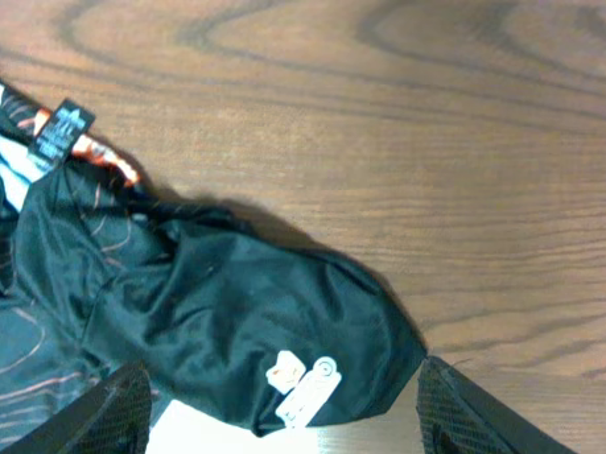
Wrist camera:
If I wanted my jaws lined up with the black jersey, how far would I slide sideways? A rough figure will do.
left by 17 centimeters
Estimate the camera's range to the black jersey. A rough figure will do.
33 centimeters
